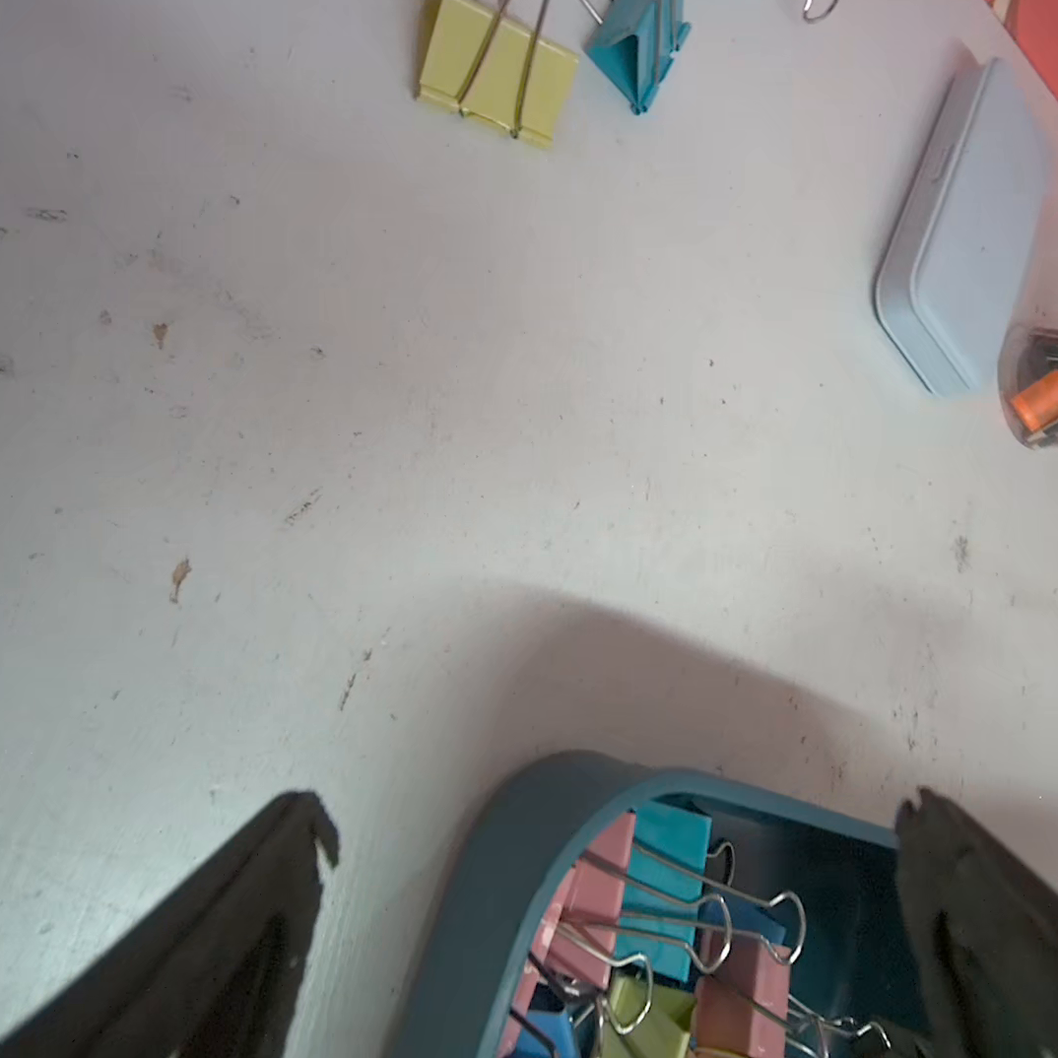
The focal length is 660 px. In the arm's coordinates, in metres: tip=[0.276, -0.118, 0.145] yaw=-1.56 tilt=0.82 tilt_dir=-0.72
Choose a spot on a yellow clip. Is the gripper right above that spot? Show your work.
Yellow clip: pixel (455, 16)
Where the gripper would land: (354, 676)
Error right in the image ≈ 0.018 m
Error up in the image ≈ 0.196 m
Image right, in the arm's axes = (cos(yaw), sin(yaw)) = (cos(-1.56), sin(-1.56)) = (0.011, -1.000)
Image up, in the arm's axes = (-sin(yaw), cos(yaw)) = (1.000, 0.011)
Move = error right × image right + error up × image up = 0.018 × (0.011, -1.000) + 0.196 × (1.000, 0.011) = (0.196, -0.016) m
New position = tip + move = (0.276, -0.118) + (0.196, -0.016) = (0.472, -0.134) m
Distance to move = √(0.196² + (-0.016)²) = 0.197 m
Lined up (within 0.02 m)? 0.197 ≥ 0.02, so no
